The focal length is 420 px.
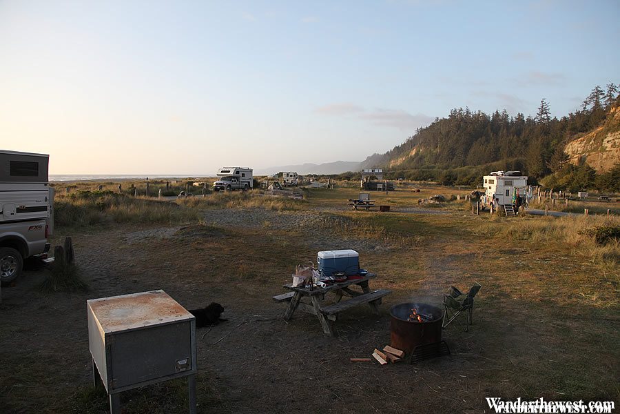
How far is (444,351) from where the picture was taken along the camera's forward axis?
18.5 ft

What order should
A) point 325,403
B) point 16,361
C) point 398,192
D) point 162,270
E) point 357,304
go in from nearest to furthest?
point 325,403 → point 16,361 → point 357,304 → point 162,270 → point 398,192

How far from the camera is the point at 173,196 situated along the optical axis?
3575cm

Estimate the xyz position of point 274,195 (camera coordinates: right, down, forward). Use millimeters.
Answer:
(-3053, -978, 35719)

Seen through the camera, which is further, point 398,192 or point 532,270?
point 398,192

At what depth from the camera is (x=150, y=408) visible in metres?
4.27

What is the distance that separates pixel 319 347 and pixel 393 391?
1.52m

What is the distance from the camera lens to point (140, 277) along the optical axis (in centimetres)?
979

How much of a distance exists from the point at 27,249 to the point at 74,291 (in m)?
1.51

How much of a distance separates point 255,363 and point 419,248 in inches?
377

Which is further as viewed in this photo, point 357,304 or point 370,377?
point 357,304

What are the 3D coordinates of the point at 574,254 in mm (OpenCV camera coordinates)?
(8066, 1458, 12641)

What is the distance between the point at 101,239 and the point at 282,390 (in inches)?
474

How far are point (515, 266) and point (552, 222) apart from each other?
905cm

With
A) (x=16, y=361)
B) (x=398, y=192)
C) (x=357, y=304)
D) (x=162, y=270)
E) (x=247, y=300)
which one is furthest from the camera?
(x=398, y=192)

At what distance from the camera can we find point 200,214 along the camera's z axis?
21203 mm

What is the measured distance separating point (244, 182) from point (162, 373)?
41.7m

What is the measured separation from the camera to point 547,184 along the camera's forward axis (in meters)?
54.8

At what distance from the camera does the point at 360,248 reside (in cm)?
1382

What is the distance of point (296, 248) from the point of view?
1372cm

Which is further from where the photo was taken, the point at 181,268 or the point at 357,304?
the point at 181,268

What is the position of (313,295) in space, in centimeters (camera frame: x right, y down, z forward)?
(6, 140, 657)

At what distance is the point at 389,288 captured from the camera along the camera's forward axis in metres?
9.16
